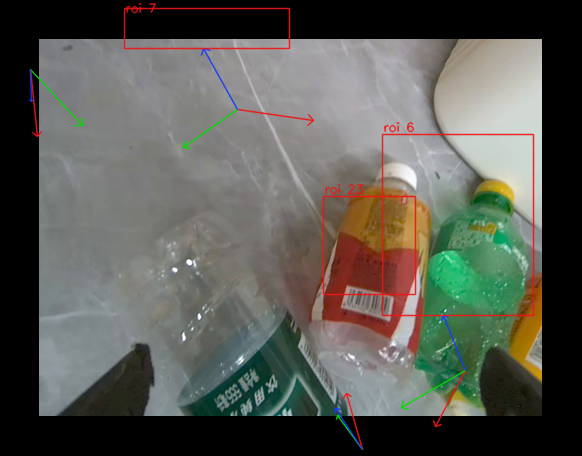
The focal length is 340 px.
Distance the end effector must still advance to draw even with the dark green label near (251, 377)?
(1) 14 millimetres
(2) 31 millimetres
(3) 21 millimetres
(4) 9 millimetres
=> (2) 31 millimetres
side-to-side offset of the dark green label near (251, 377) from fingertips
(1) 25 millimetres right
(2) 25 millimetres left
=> (2) 25 millimetres left
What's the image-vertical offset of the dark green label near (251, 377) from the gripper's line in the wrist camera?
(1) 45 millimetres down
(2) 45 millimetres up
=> (1) 45 millimetres down
